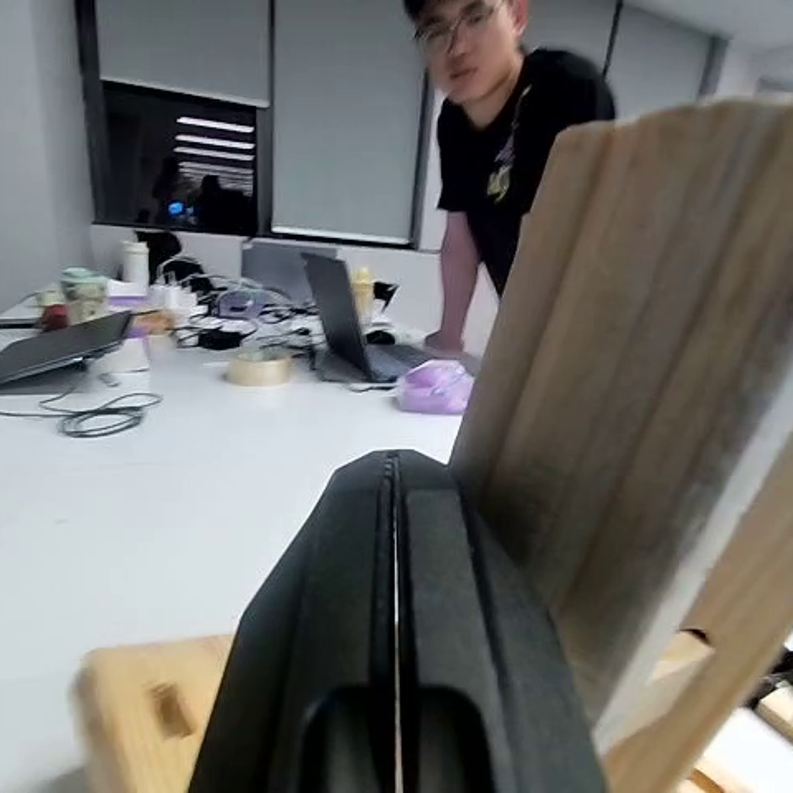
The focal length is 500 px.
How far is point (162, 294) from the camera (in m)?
1.38
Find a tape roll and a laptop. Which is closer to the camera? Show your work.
Tape roll: at (253, 367), depth ≈ 88.8 cm
Laptop: at (341, 318), depth ≈ 103.9 cm
Depths: 88.8 < 103.9
Closer to the camera: tape roll
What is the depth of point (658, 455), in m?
0.07
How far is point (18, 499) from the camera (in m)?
0.48
